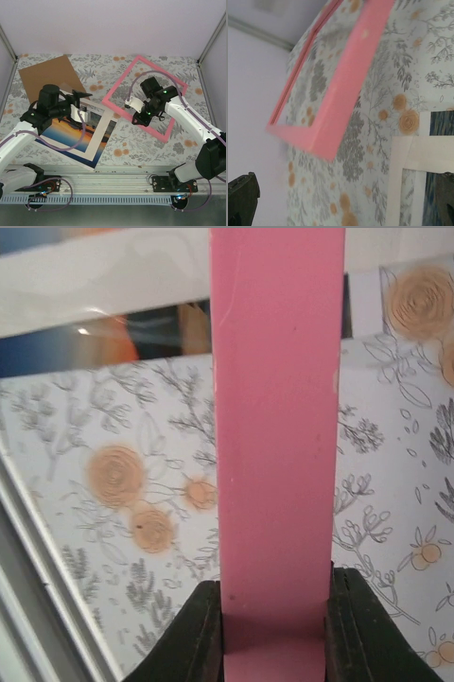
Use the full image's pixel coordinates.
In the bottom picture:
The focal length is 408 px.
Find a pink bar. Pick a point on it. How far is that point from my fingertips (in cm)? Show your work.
Where the fingertips would meet: pixel (266, 602), depth ≈ 9.5 cm
Pink bar: pixel (276, 417), depth ≈ 7.5 cm
Ahead = object depth - fingertip depth = 7.5 - 9.5 = -2.0 cm
Right of the fingertips ≈ 0.1 cm
Down from the fingertips ≈ -4.1 cm
Distance = √(ahead² + right² + down²) = √((-2.0)² + 0.1² + (-4.1)²) = 4.6 cm
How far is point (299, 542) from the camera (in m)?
0.08
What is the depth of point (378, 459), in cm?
22.5
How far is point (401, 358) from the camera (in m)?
0.22
